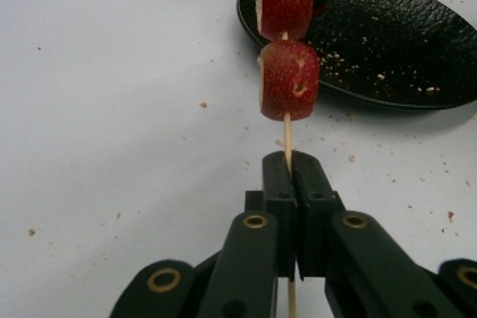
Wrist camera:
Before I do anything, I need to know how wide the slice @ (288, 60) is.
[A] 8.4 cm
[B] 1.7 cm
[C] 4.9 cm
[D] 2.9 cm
[B] 1.7 cm
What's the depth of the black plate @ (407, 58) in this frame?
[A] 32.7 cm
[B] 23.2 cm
[B] 23.2 cm
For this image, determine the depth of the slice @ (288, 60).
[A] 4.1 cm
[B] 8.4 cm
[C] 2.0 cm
[B] 8.4 cm
